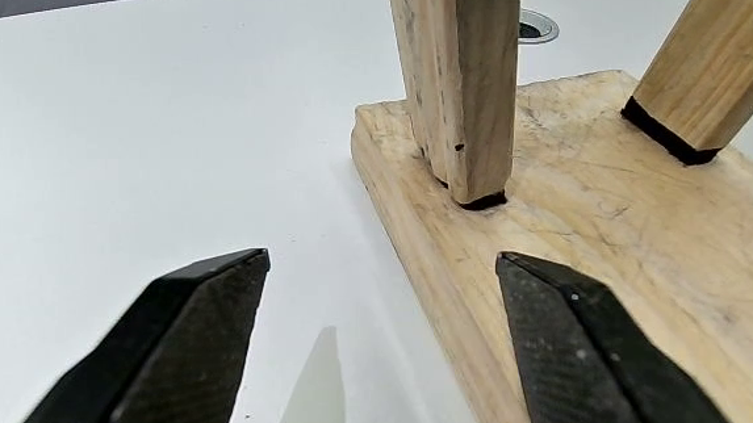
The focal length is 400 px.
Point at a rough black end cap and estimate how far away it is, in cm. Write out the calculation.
Position in the image: (635, 113)
Edge pixels: (622, 109), (709, 161)
Span in the image = √((709 − 622)² + (161 − 109)²) = 101 px
True span ≈ 4.0 cm
Depth = focal length × true span ÷ span in the image = 400 × 4.0 ÷ 101 = 15.8 cm
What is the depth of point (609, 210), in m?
0.139
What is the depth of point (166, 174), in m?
0.170
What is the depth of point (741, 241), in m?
0.133
